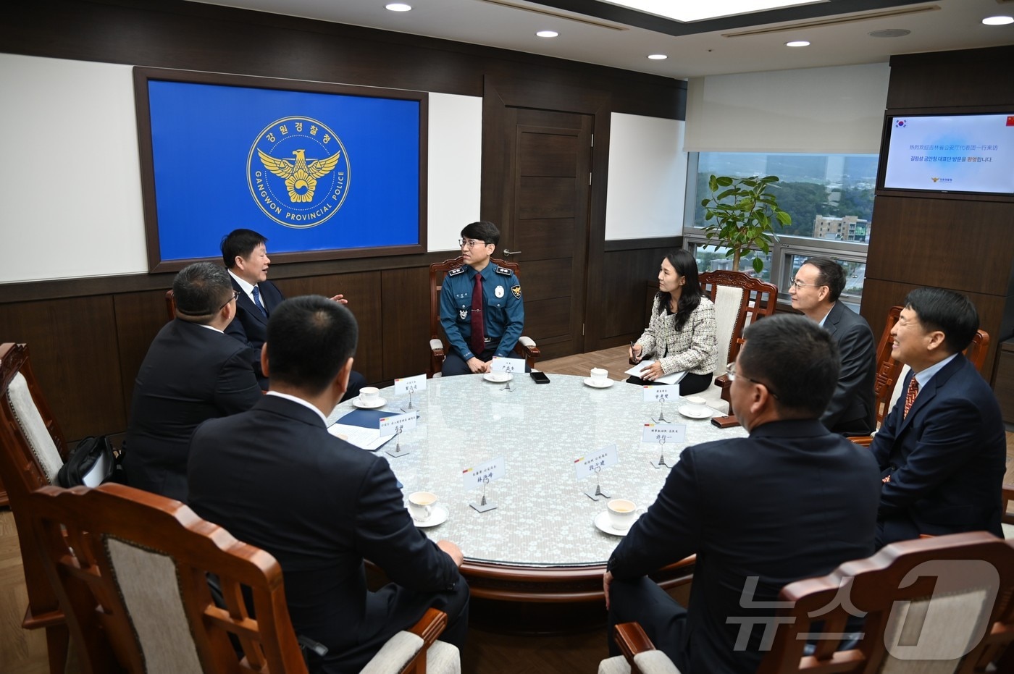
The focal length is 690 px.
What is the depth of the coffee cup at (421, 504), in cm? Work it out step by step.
Endpoints: (422, 491), (422, 521)
Actual size ≈ 8.2 cm
Size in the image = 521 - 491 = 30 px
Distance from the camera = focal length × actual size / size in the image = 690 × 8.2 / 30 = 188.6 cm
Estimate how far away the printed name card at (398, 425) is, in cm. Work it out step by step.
Endpoints: (379, 428), (416, 420)
Actual size ≈ 13.3 cm
Size in the image = √((416 - 379)² + (428 - 420)²) = 38 px
Distance from the camera = focal length × actual size / size in the image = 690 × 13.3 / 38 = 241.5 cm
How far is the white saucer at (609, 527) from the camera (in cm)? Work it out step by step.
Endpoints: (594, 518), (637, 519)
Actual size ≈ 11.5 cm
Size in the image = √((637 - 594)² + (519 - 518)²) = 43 px
Distance from the camera = focal length × actual size / size in the image = 690 × 11.5 / 43 = 184.5 cm
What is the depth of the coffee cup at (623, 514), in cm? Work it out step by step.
Endpoints: (621, 498), (621, 530)
Actual size ≈ 8.6 cm
Size in the image = 530 - 498 = 32 px
Distance from the camera = focal length × actual size / size in the image = 690 × 8.6 / 32 = 185.4 cm
